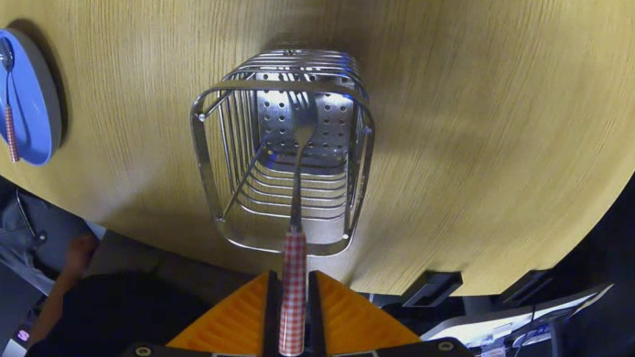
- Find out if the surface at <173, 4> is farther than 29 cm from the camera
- No
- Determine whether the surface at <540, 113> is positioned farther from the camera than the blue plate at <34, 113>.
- No
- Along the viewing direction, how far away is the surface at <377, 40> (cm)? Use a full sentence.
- Along the camera's viewing axis, the surface at <377, 40> is 17.0 cm out.
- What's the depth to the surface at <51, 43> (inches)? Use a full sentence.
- In camera coordinates, the surface at <51, 43> has a depth of 7.3 in.
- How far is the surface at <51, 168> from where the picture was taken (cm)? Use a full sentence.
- In this image, the depth of the surface at <51, 168> is roughly 31.9 cm.
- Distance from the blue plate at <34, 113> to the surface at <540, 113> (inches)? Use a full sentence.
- From the surface at <540, 113> to the blue plate at <34, 113> it is 21.1 in.
